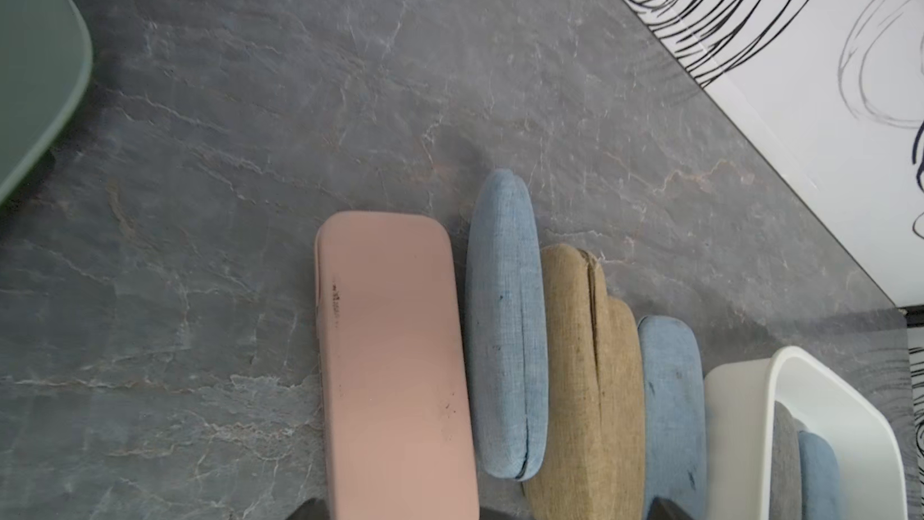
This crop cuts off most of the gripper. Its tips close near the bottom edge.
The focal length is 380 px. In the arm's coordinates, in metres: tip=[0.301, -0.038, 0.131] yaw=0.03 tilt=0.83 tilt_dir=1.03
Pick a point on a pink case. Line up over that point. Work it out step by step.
Pink case: at (394, 389)
Spot straight below the gripper: (384, 452)
Gap right in the image ≈ 0.004 m
Gap up in the image ≈ 0.027 m
Image right, in the arm's axes = (cos(yaw), sin(yaw)) = (cos(0.03), sin(0.03)) = (1.000, 0.030)
Image up, in the arm's axes = (-sin(yaw), cos(yaw)) = (-0.030, 1.000)
Move = gap right × image right + gap up × image up = 0.004 × (1.000, 0.030) + 0.027 × (-0.030, 1.000) = (0.003, 0.027) m
New position = tip + move = (0.301, -0.038) + (0.003, 0.027) = (0.304, -0.011) m
Length of the move = √(0.003² + 0.027²) = 0.027 m
Lined up before the move (within 0.02 m)? 0.027 ≥ 0.02, so no
